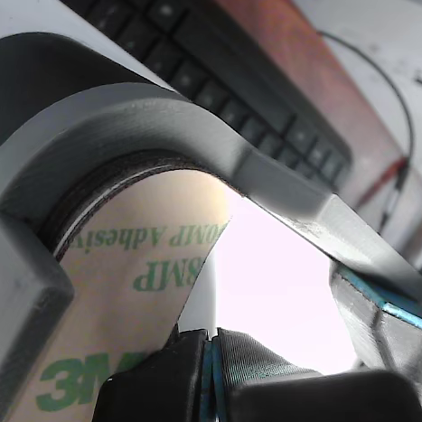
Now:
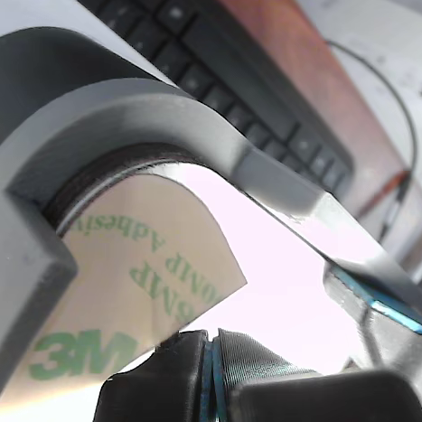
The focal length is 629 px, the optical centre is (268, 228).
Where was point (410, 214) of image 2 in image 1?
[410, 202]
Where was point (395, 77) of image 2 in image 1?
[388, 64]
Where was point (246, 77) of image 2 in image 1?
[239, 71]
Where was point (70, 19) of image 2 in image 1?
[56, 23]
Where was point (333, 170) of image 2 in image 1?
[331, 160]
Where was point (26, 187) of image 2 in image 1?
[17, 205]
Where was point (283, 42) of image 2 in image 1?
[275, 35]
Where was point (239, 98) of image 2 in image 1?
[234, 93]
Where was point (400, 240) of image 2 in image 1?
[401, 229]
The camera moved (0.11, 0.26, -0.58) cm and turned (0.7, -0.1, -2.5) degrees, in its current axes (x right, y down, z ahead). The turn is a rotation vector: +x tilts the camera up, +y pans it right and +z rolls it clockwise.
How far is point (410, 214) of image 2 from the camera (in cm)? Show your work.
Same point in image 1: (410, 202)
Lens distortion: too large to triangulate
Depth: about 99.1 cm
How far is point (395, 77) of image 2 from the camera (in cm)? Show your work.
Same point in image 1: (388, 64)
Lens distortion: too large to triangulate
Depth: about 181.2 cm
